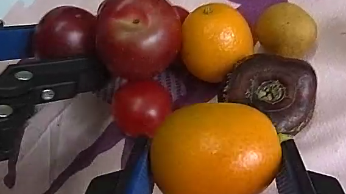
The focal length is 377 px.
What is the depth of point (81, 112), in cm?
20.1
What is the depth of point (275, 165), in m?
0.11
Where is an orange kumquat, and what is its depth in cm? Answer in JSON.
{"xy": [216, 163], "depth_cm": 10.1}
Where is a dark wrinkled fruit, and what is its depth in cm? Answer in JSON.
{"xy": [269, 91], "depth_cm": 15.3}
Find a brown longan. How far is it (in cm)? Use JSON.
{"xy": [286, 30], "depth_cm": 17.1}
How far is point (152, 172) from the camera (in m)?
0.11
